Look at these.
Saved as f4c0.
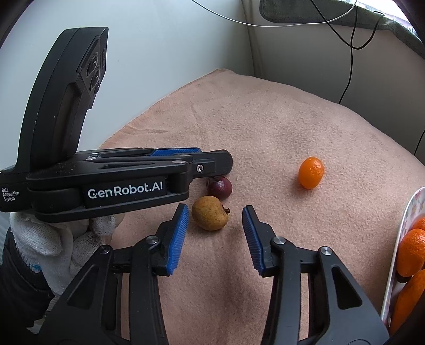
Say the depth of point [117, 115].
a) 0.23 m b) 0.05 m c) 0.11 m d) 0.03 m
a

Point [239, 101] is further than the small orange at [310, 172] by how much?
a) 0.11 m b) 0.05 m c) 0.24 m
a

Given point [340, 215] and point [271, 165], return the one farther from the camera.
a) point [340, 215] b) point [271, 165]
b

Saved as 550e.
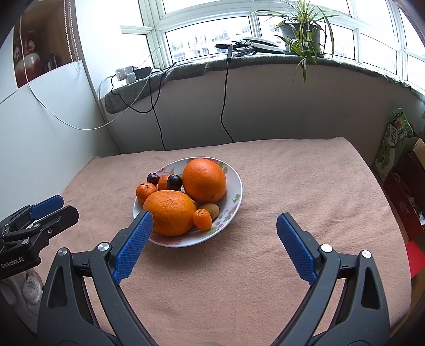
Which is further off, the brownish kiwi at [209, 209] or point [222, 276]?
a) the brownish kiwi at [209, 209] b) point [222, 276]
a

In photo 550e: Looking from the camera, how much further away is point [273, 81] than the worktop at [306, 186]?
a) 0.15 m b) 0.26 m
a

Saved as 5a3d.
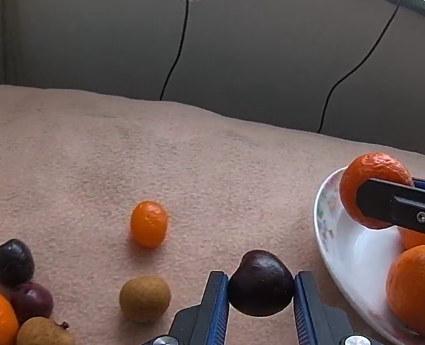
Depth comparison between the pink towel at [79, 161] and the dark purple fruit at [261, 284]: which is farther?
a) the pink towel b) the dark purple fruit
a

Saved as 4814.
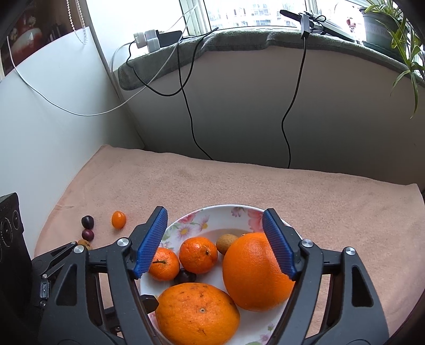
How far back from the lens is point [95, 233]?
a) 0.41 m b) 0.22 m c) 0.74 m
b

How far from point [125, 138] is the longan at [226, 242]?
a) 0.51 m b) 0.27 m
a

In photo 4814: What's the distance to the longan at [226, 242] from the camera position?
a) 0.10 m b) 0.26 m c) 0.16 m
c

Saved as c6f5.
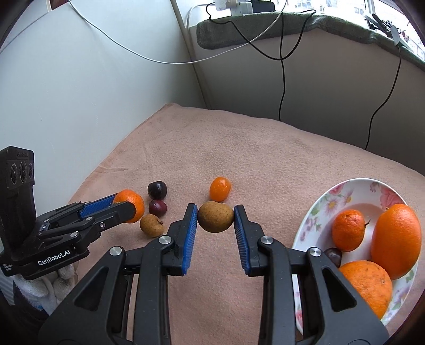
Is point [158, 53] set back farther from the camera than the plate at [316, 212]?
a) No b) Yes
b

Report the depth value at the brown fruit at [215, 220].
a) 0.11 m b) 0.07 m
a

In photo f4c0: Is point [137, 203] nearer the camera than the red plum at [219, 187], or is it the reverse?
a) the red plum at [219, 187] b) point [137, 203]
b

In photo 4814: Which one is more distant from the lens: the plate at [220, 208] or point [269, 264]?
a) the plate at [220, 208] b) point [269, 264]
a

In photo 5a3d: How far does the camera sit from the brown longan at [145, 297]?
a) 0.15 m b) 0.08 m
a

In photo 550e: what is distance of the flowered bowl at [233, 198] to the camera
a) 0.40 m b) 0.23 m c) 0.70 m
b

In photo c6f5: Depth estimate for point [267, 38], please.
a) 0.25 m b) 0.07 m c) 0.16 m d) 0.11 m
a

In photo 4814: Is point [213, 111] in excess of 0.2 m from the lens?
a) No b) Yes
b

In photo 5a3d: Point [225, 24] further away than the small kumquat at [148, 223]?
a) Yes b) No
a

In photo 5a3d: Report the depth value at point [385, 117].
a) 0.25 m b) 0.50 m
b

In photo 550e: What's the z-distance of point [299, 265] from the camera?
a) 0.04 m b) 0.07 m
b

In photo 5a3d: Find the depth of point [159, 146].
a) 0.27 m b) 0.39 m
a

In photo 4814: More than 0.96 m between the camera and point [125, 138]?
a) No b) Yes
a

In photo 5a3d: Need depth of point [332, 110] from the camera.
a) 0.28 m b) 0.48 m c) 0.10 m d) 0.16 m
b

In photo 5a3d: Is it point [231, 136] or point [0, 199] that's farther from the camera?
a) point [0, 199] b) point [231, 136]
b

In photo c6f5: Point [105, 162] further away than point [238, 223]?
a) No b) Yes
b

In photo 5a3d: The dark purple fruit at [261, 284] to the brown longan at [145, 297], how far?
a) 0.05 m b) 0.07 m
b

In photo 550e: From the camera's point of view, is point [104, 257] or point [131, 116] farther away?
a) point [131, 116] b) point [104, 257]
a

